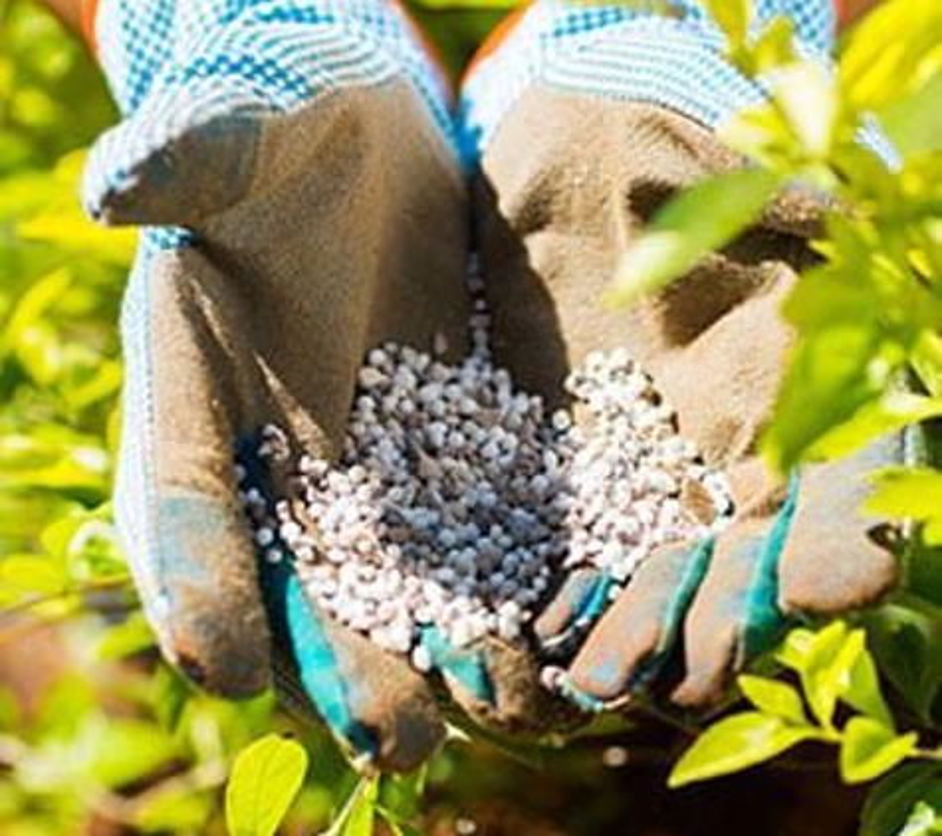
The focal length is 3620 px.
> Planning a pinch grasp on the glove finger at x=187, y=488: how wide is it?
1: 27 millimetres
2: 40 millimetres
1
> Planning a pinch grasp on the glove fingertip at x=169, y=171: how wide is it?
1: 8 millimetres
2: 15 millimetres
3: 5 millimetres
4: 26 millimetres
4
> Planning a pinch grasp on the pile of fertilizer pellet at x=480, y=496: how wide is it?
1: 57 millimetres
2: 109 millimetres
2
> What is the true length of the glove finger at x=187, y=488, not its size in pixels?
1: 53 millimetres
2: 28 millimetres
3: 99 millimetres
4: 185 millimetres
3
